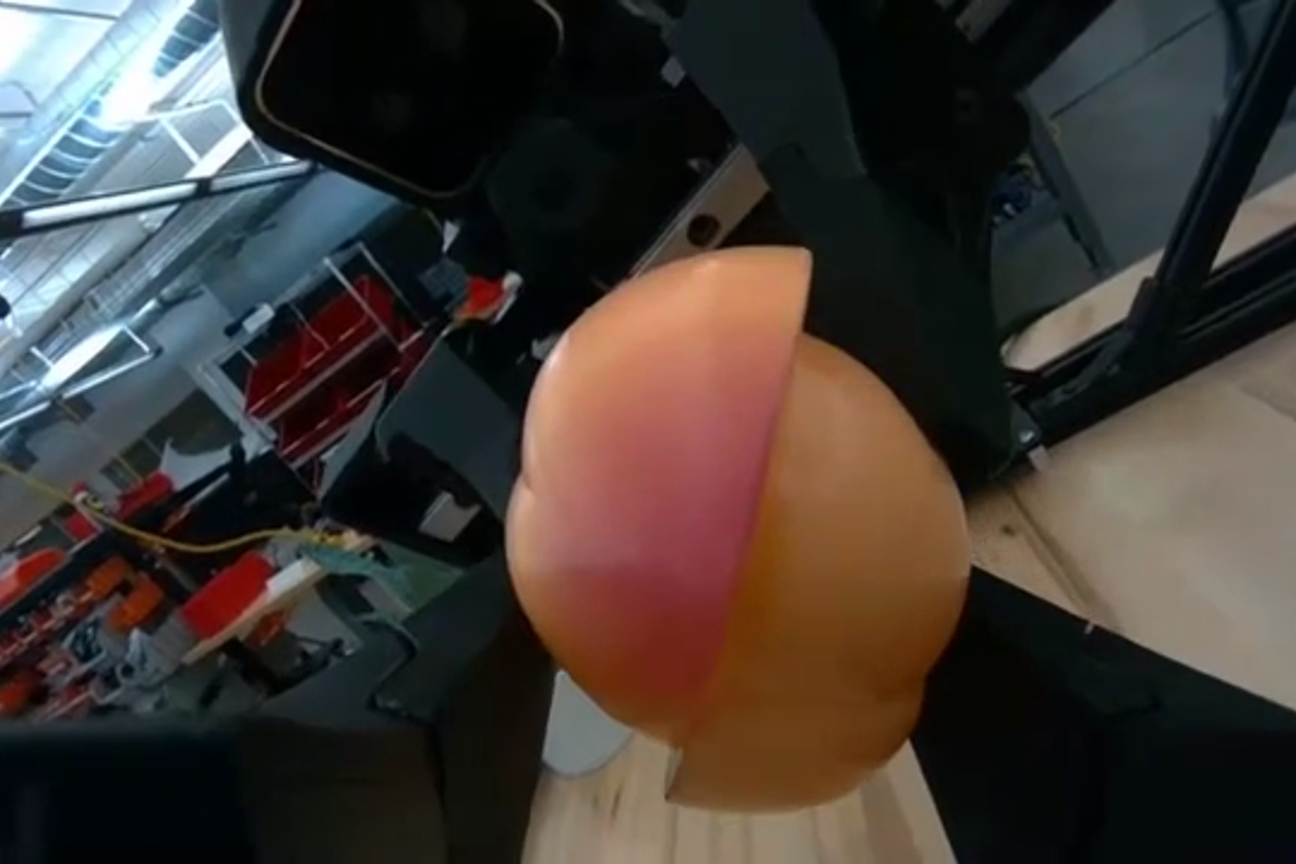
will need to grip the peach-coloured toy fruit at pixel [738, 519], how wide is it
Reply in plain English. 1.7in, roughly.
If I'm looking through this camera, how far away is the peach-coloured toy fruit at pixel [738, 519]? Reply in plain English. Approximately 2.8in.
